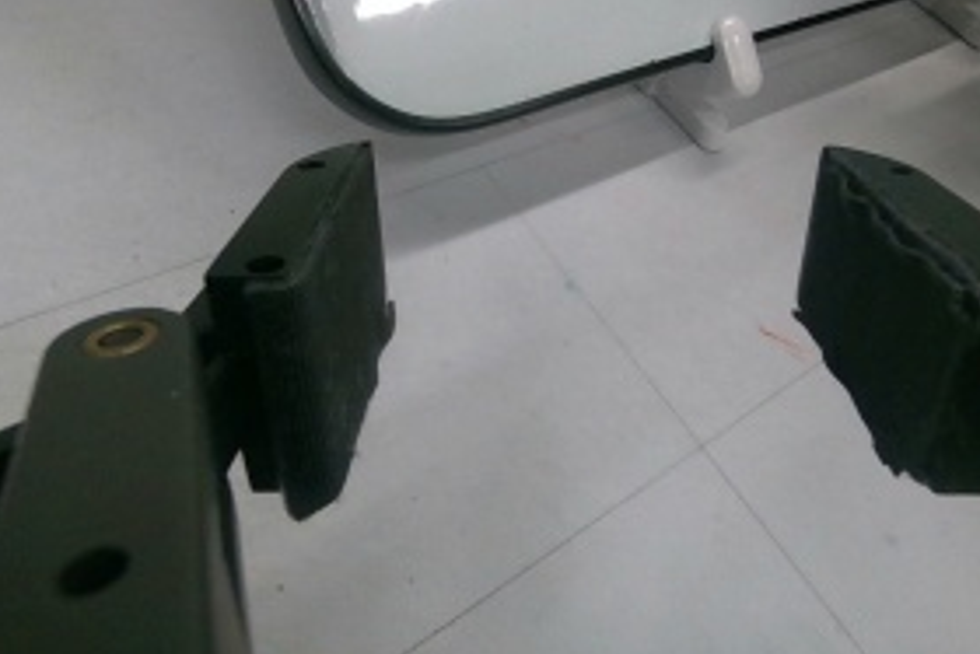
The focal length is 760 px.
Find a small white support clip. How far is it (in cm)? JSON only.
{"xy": [694, 89], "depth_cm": 22.5}
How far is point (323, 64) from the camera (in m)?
0.15
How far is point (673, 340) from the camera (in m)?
0.19
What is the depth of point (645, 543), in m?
0.15
